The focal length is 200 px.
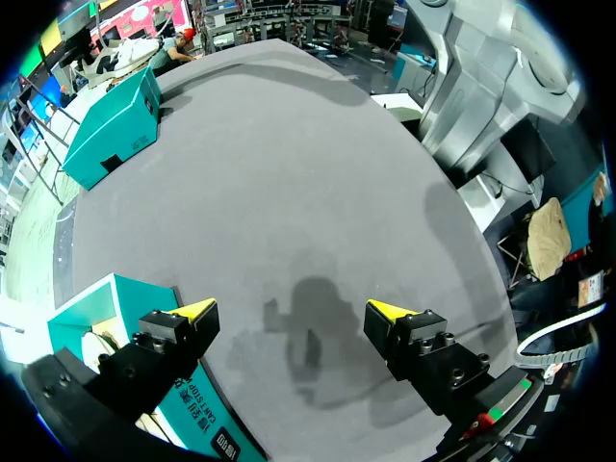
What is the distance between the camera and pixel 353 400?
0.752 feet

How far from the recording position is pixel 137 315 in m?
0.17

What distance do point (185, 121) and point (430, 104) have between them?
0.89m

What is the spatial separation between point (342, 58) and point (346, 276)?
10.236ft

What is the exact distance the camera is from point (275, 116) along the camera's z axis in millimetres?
431

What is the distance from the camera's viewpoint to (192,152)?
1.271ft

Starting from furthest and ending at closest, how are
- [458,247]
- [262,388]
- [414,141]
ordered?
[414,141], [458,247], [262,388]

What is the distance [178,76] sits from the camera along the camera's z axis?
1.843 ft

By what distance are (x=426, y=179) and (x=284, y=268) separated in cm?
35.6

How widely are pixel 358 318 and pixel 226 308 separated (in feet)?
0.66

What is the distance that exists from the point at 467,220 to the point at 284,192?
1.337 feet

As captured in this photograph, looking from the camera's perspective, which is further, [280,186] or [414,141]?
[414,141]

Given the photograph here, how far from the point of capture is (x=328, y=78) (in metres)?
0.52

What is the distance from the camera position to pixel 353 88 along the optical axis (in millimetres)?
500

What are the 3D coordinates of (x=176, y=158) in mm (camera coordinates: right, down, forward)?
(-285, -165, 382)

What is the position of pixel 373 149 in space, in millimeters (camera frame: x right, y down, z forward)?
(158, -177, 402)

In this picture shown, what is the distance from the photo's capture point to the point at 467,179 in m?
0.68

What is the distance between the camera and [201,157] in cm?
38.2

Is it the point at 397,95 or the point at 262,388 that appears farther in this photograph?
the point at 397,95

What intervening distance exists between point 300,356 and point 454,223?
0.39 m

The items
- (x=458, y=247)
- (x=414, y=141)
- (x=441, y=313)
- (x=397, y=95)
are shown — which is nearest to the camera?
(x=441, y=313)

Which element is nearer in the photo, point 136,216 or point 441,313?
point 441,313

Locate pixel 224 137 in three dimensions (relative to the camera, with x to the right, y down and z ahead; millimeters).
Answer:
(-173, -211, 404)
